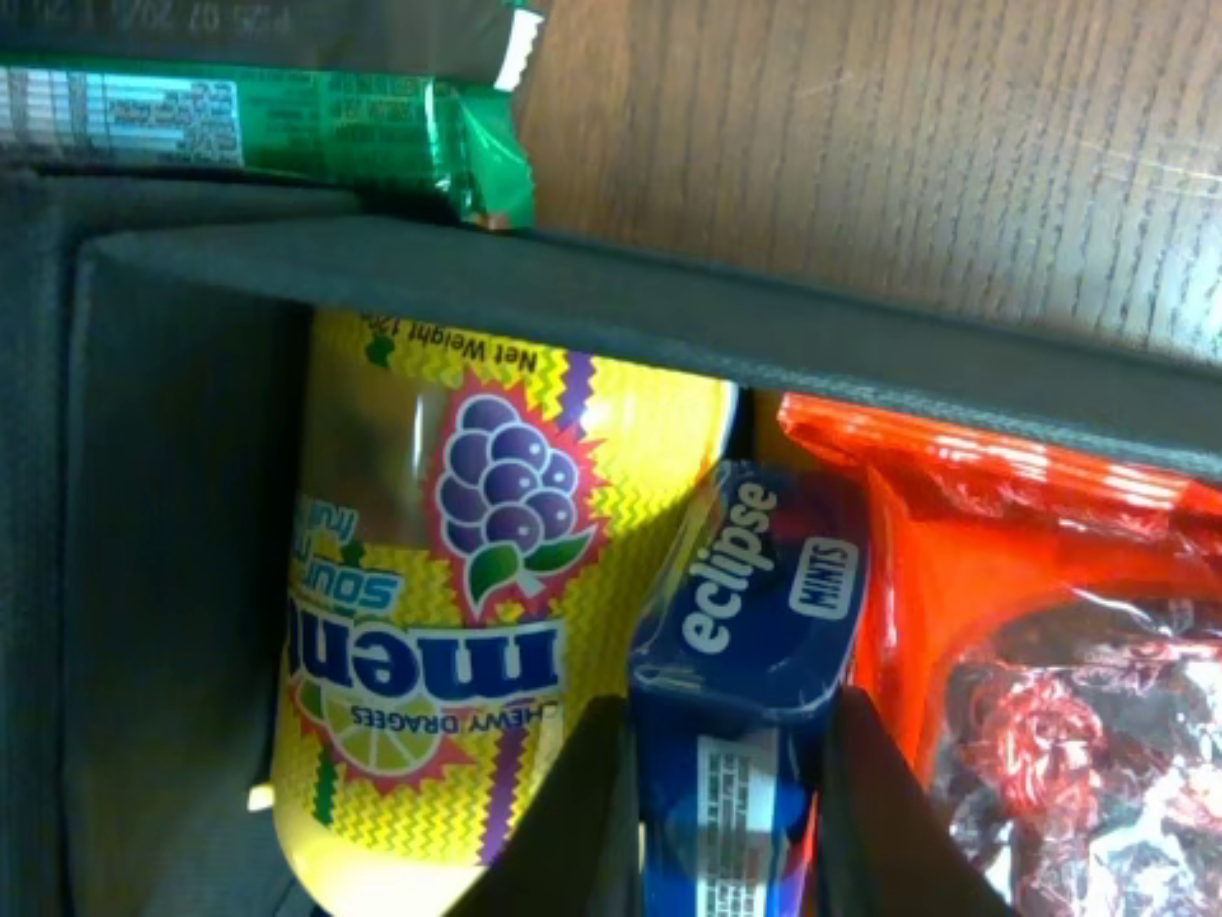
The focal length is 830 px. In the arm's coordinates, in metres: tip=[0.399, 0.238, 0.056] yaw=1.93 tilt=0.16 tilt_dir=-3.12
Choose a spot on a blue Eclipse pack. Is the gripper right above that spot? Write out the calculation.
Blue Eclipse pack: pixel (747, 632)
Going straight down, the gripper lands at: (711, 758)
Error right in the picture ≈ 0.004 m
Error up in the picture ≈ 0.019 m
Picture right, in the arm's axes = (cos(yaw), sin(yaw)) = (cos(1.93), sin(1.93)) = (-0.352, 0.936)
Picture up, in the arm's axes = (-sin(yaw), cos(yaw)) = (-0.936, -0.352)
Move = error right × picture right + error up × picture up = 0.004 × (-0.352, 0.936) + 0.019 × (-0.936, -0.352) = (-0.019, -0.003) m
New position = tip + move = (0.399, 0.238) + (-0.019, -0.003) = (0.380, 0.235) m
Distance to move = √((-0.019)² + (-0.003)²) = 0.019 m
Lined up (within 0.02 m)? 0.019 < 0.02, so yes
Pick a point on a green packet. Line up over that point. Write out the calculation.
Green packet: pixel (383, 131)
Going straight down, the gripper lands at: (711, 758)
Error right in the picture ≈ -0.045 m
Error up in the picture ≈ 0.073 m
Picture right, in the arm's axes = (cos(yaw), sin(yaw)) = (cos(1.93), sin(1.93)) = (-0.352, 0.936)
Picture up, in the arm's axes = (-sin(yaw), cos(yaw)) = (-0.936, -0.352)
Move = error right × picture right + error up × picture up = -0.045 × (-0.352, 0.936) + 0.073 × (-0.936, -0.352) = (-0.052, -0.068) m
New position = tip + move = (0.399, 0.238) + (-0.052, -0.068) = (0.347, 0.170) m
Distance to move = √((-0.052)² + (-0.068)²) = 0.086 m
Lined up to begin with (within 0.02 m)? 0.086 ≥ 0.02, so no
